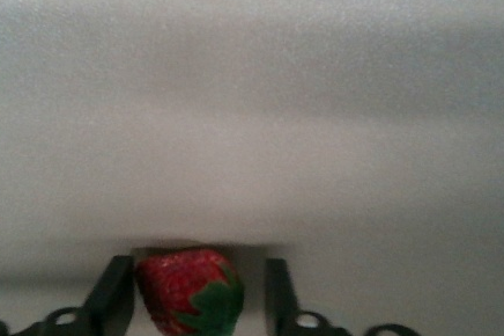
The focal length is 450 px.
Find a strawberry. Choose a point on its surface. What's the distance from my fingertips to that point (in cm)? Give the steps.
Where the fingertips would meet: pixel (198, 298), depth ≈ 16.4 cm
Strawberry: pixel (189, 297), depth ≈ 13.4 cm
Forward = object depth - fingertip depth = 13.4 - 16.4 = -3.0 cm
Right of the fingertips ≈ -0.1 cm
Down from the fingertips ≈ -1.2 cm
Distance = √(forward² + right² + down²) = √((-3.0)² + (-0.1)² + (-1.2)²) = 3.2 cm
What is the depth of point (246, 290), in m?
0.163
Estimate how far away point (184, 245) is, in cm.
15.7
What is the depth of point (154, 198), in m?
0.152
